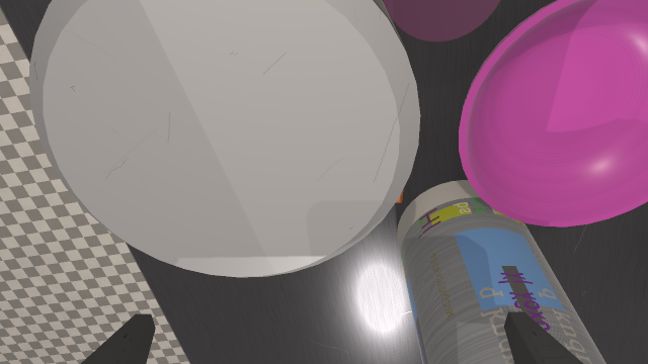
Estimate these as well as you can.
Can you estimate how far the spot at pixel 581,263 is from the can at 228,124?
A) 9.5 inches
B) 15.3 inches
C) 5.9 inches
Answer: A
From where this photo was taken, how far away is the can at 228,124?
A) 5.4 inches
B) 3.0 inches
C) 1.7 inches
Answer: B
Find the distance between the bowl at 562,115 and the spot at pixel 37,346.
A) 223.0 inches
B) 115.8 inches
C) 60.1 inches
Answer: C
The bowl at 562,115 and the spot at pixel 47,355: how much farther off is the second one?
A) 126.8 inches
B) 45.3 inches
C) 75.8 inches
D) 27.1 inches
Answer: B
Straight-line distance, the spot at pixel 47,355 to the spot at pixel 548,306?
A) 17.3 inches
B) 60.7 inches
C) 9.2 inches
D) 32.4 inches
Answer: B
